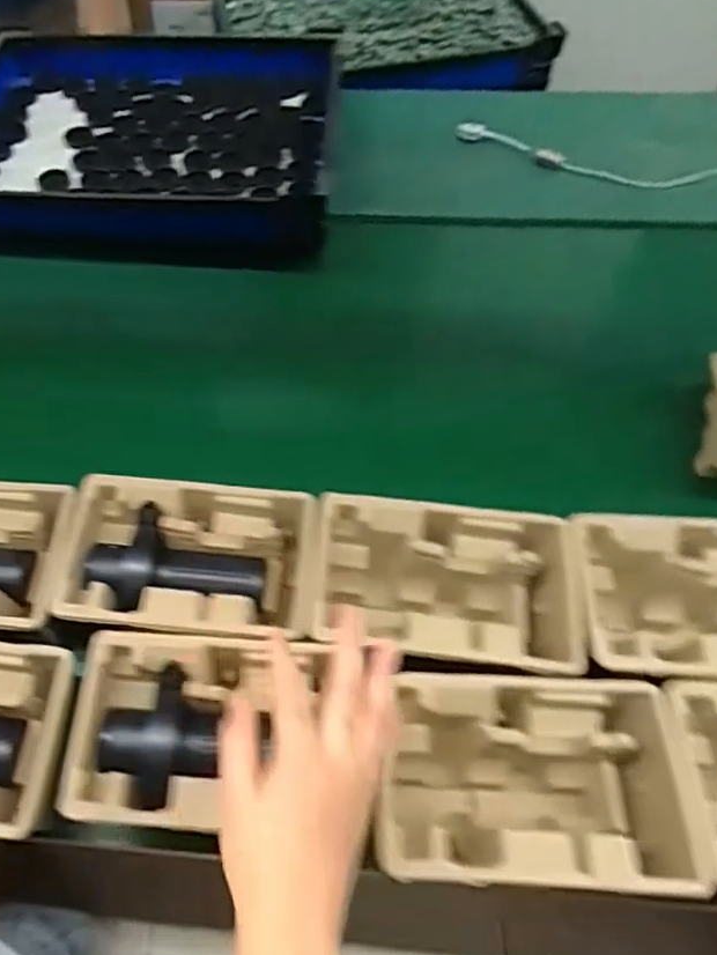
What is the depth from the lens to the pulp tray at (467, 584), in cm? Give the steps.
Edge pixels: (319, 572), (583, 600)
Actual size across the line of sight ~ 25.2 cm
Size in the image = sqrt((583 - 319)**2 + (600 - 572)**2) = 265 px
Focal length ~ 680 px
Distance from the camera = focal length * actual size / size in the image = 680 * 25.2 / 265 = 64.7 cm
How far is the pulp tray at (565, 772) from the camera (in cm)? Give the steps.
Edge pixels: (380, 790), (705, 811)
Actual size across the line of sight ~ 27.3 cm
Size in the image = sqrt((705 - 380)**2 + (811 - 790)**2) = 326 px
Distance from the camera = focal length * actual size / size in the image = 680 * 27.3 / 326 = 56.9 cm
